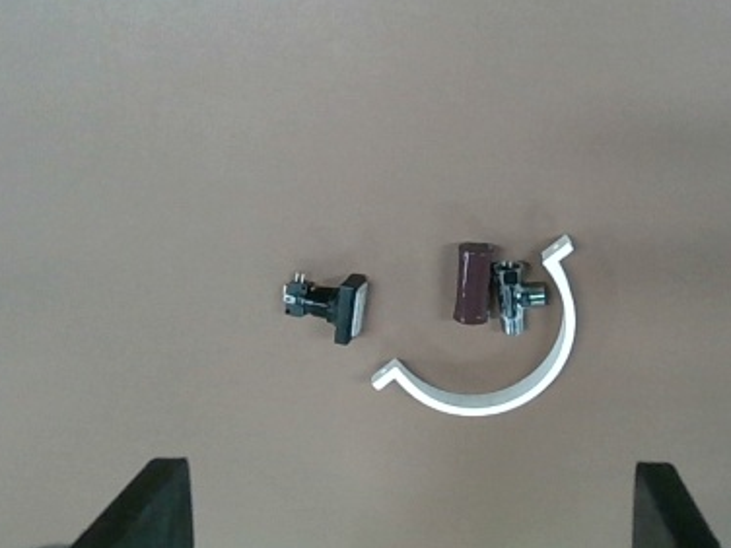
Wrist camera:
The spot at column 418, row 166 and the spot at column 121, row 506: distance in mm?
About 473 mm.
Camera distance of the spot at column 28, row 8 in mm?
About 582 mm.
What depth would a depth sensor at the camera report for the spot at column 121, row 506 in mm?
About 139 mm.
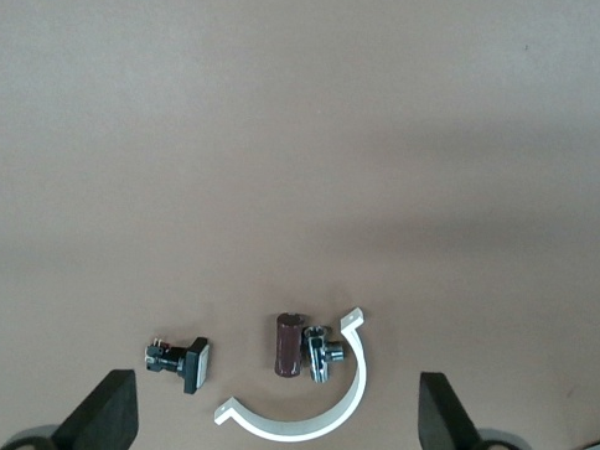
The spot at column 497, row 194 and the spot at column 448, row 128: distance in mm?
About 86 mm.
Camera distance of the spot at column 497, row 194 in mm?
About 482 mm.
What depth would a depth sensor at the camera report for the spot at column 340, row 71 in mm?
About 449 mm.
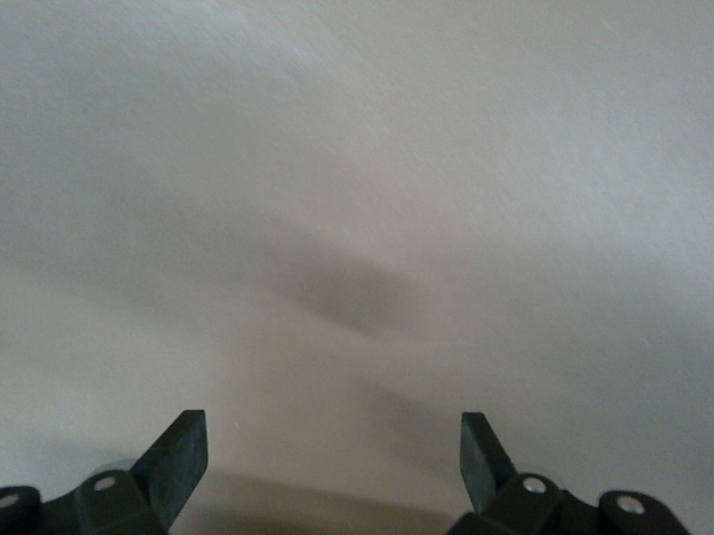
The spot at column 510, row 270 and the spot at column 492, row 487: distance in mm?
About 120 mm.
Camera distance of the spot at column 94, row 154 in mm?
About 217 mm.
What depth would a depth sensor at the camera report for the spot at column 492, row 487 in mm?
About 115 mm.
